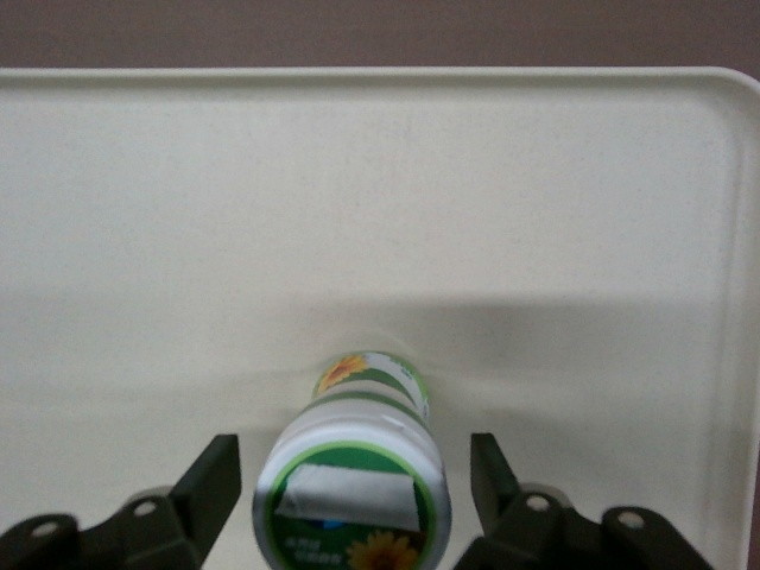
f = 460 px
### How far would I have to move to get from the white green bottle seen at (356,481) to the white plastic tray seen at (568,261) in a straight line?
It's about 5.1 inches.

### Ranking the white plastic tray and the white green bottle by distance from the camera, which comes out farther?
The white plastic tray is the farther one.

